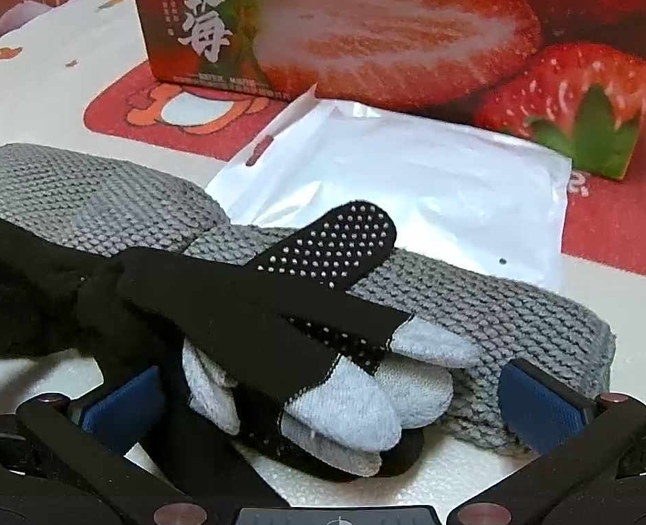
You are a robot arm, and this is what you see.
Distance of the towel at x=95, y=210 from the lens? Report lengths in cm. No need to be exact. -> Approximately 19 cm.
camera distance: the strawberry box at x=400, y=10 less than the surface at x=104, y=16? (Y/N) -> Y.
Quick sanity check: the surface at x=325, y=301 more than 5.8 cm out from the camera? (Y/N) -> Y.
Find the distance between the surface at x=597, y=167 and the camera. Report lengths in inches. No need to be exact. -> Approximately 9 in.
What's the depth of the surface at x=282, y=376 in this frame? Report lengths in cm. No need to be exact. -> Approximately 13 cm.
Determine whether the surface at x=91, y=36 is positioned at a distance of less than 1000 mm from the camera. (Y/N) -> Y.
